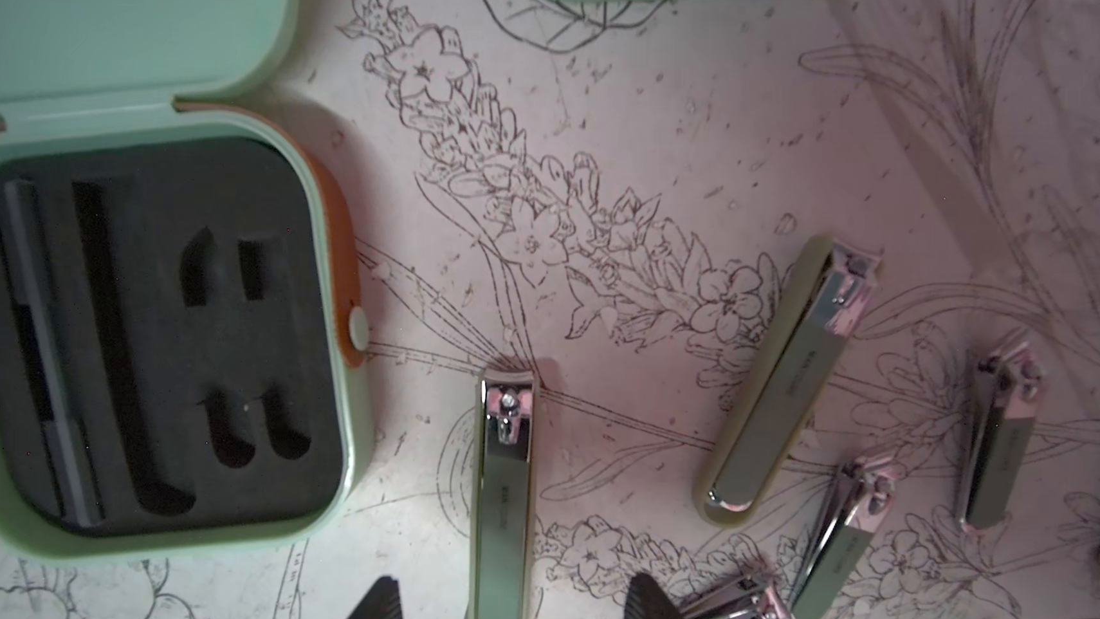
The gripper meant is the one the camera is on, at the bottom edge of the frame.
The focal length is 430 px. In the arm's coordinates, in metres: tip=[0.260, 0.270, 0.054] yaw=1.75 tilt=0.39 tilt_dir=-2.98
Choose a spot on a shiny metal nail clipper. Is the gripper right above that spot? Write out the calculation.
Shiny metal nail clipper: at (500, 538)
Spot straight below the gripper: (515, 524)
Error right in the picture ≈ -0.005 m
Error up in the picture ≈ -0.005 m
Picture right, in the arm's axes = (cos(yaw), sin(yaw)) = (cos(1.75), sin(1.75)) = (-0.178, 0.984)
Picture up, in the arm's axes = (-sin(yaw), cos(yaw)) = (-0.984, -0.178)
Move = error right * picture right + error up * picture up = -0.005 * (-0.178, 0.984) + (-0.005) * (-0.984, -0.178) = (0.006, -0.004) m
Target = tip + move = (0.260, 0.270) + (0.006, -0.004) = (0.266, 0.266) m
Distance to move = sqrt(0.006^2 + (-0.004)^2) = 0.007 m
Lined up (within 0.02 m)? 0.007 < 0.02, so yes
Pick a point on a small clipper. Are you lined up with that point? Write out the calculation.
Small clipper: at (830, 289)
Spot straight below the gripper: (515, 524)
Error right in the picture ≈ 0.085 m
Error up in the picture ≈ 0.066 m
Picture right, in the arm's axes = (cos(yaw), sin(yaw)) = (cos(1.75), sin(1.75)) = (-0.178, 0.984)
Picture up, in the arm's axes = (-sin(yaw), cos(yaw)) = (-0.984, -0.178)
Move = error right * picture right + error up * picture up = 0.085 * (-0.178, 0.984) + 0.066 * (-0.984, -0.178) = (-0.080, 0.072) m
Target = tip + move = (0.260, 0.270) + (-0.080, 0.072) = (0.180, 0.342) m
Distance to move = sqrt((-0.080)^2 + 0.072^2) = 0.108 m
Lined up (within 0.02 m)? 0.108 >= 0.02, so no
